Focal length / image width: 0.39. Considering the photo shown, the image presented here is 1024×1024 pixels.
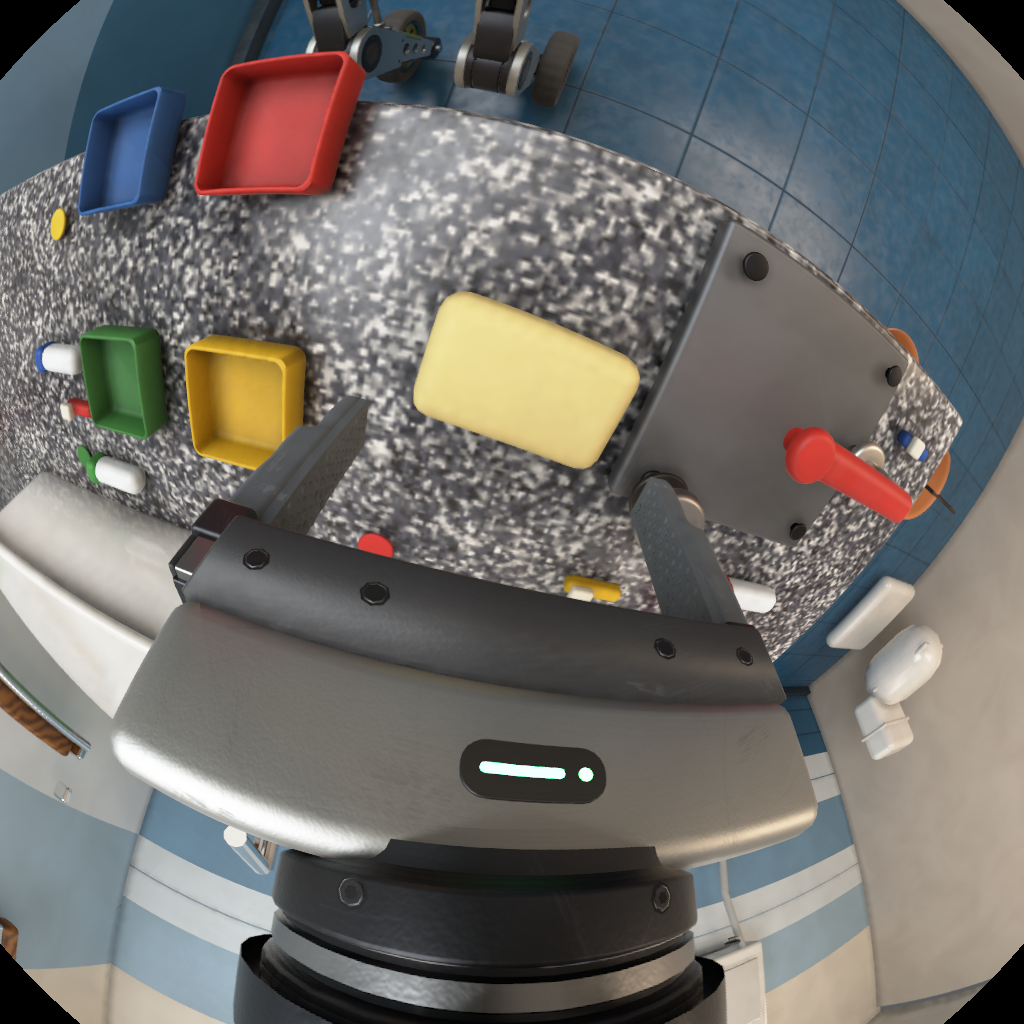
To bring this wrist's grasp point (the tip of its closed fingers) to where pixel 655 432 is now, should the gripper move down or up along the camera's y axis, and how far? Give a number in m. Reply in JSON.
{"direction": "up", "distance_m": 0.026}

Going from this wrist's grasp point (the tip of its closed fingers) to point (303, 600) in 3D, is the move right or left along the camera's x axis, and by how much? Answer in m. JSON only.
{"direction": "left", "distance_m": 0.029}

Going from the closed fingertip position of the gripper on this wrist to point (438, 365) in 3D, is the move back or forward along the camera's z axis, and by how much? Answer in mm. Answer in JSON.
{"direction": "forward", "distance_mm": 35}

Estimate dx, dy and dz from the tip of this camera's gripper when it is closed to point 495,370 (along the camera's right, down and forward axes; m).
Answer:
(-0.007, -0.048, 0.036)

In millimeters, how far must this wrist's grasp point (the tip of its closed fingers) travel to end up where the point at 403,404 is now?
110

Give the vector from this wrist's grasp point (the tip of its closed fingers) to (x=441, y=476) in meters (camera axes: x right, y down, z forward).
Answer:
(-0.045, -0.003, 0.108)

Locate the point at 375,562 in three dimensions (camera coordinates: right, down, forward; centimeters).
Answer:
(-2.2, 0.8, 6.3)

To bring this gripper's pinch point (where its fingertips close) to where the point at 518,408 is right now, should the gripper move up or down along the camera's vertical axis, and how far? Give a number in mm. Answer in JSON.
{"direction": "up", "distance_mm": 32}

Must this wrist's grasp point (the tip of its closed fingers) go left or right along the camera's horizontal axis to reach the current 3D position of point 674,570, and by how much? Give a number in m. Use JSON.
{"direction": "right", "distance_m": 0.053}

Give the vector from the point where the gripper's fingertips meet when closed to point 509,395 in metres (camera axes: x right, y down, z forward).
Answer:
(0.000, -0.038, 0.043)

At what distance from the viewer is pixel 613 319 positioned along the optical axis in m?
0.196

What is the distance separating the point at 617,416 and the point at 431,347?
0.331ft

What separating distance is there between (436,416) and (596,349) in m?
0.089

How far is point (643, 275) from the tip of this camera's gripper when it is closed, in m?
0.129

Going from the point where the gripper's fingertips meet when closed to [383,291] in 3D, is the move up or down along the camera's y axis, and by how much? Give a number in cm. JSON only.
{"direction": "up", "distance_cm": 9.9}

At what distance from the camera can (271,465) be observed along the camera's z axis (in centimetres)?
9.2

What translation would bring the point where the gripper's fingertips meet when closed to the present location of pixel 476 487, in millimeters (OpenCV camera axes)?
(-22, 4, 113)

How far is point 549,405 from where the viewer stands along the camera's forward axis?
0.197 metres

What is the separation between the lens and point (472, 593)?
6.4 centimetres

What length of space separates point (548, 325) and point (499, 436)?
2.49 inches
